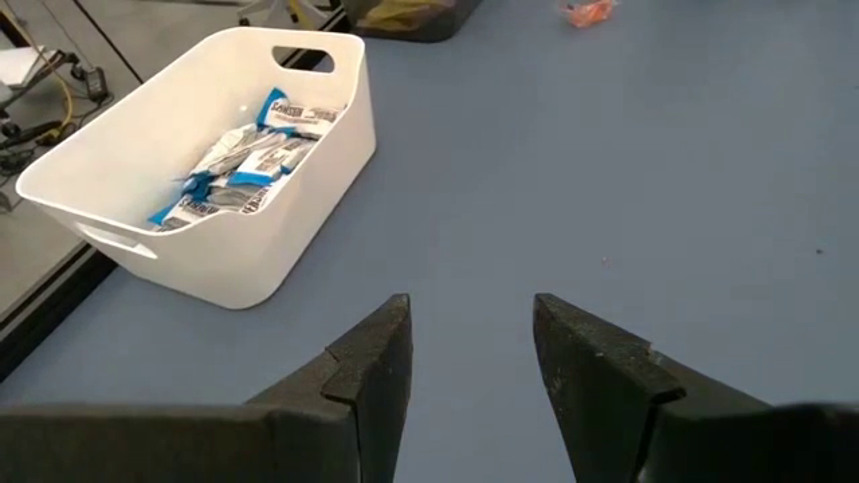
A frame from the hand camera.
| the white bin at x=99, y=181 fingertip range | 28.2 cm |
